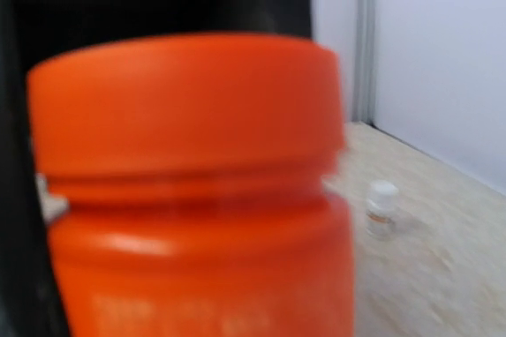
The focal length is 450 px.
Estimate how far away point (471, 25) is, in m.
0.623
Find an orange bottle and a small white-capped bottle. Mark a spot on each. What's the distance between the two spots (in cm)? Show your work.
Orange bottle: at (200, 246), depth ≈ 5.2 cm
Small white-capped bottle: at (383, 191), depth ≈ 48.9 cm
Difference in the image plane ≈ 18.9 cm
Depth difference = 48.9 - 5.2 = 43.7 cm
Total distance = sqrt(difference in the image plane^2 + depth difference^2) = sqrt(18.9^2 + 43.7^2) = 47.6 cm
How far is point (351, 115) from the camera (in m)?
0.959
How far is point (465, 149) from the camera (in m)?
0.696
